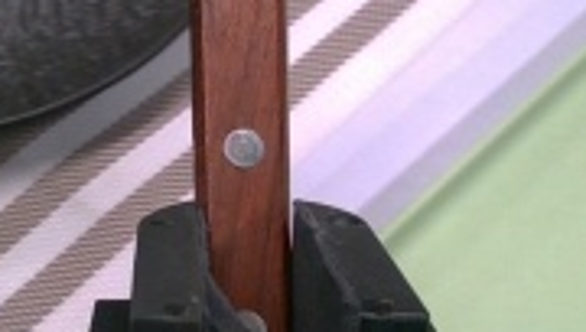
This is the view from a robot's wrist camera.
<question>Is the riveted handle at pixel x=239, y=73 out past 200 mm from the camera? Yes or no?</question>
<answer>No</answer>
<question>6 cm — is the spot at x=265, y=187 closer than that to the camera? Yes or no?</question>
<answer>No</answer>
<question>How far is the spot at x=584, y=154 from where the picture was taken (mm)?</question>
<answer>237</answer>
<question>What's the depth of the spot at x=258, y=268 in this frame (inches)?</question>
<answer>4.0</answer>
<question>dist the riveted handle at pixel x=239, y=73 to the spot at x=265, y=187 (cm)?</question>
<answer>1.6</answer>
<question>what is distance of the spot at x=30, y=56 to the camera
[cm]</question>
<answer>20.5</answer>
